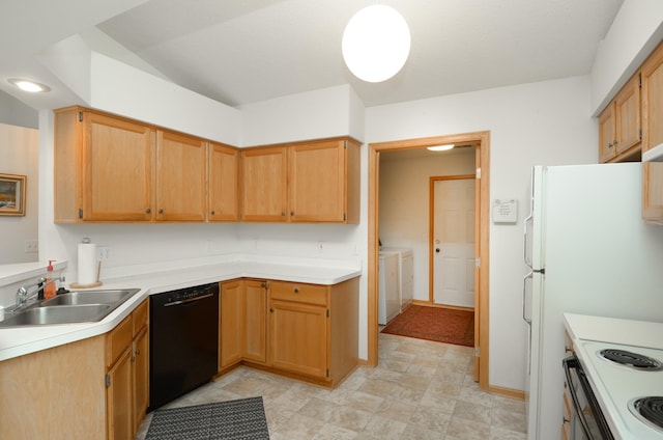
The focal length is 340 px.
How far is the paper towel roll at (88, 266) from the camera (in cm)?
233.8
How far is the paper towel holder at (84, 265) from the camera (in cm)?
240.2
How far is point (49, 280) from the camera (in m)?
2.076
